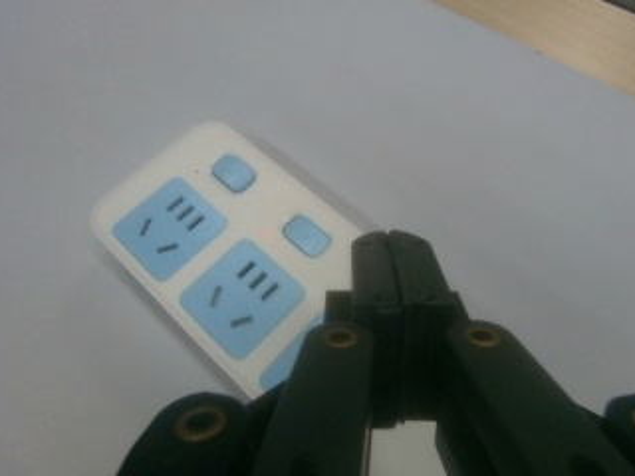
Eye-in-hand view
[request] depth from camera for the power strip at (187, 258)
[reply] 6.5in
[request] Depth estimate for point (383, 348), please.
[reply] 3.2in
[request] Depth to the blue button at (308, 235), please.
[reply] 6.6in
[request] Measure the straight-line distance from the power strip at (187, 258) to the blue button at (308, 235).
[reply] 1.8in
